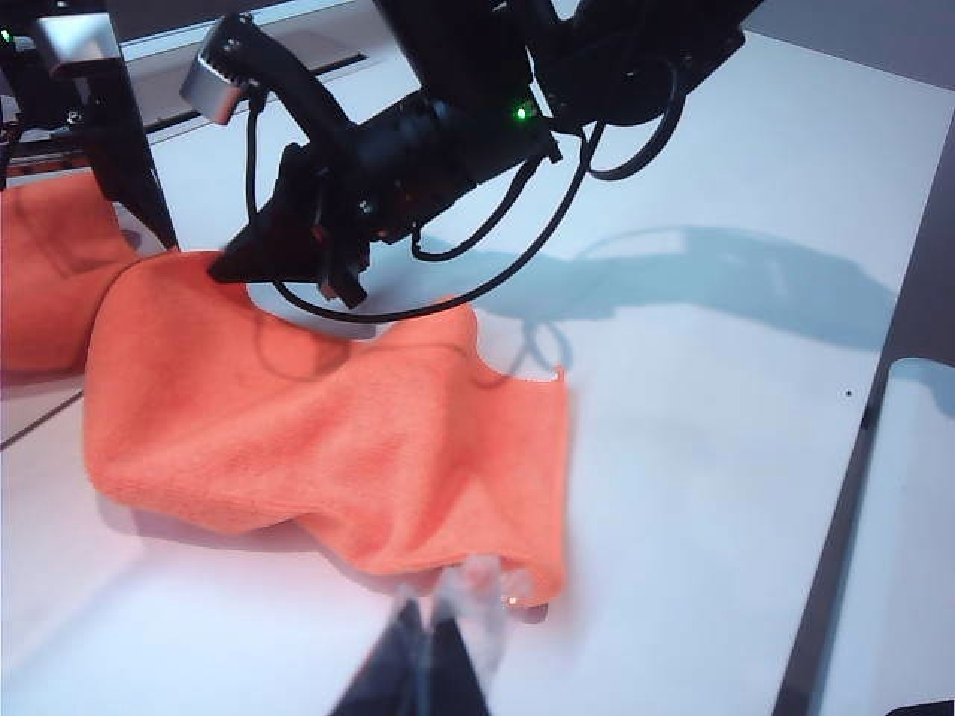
Prompt: Is the cloth at (236, 421) less than 0.1 m from where the fingers end? Return a boolean.
Response: false

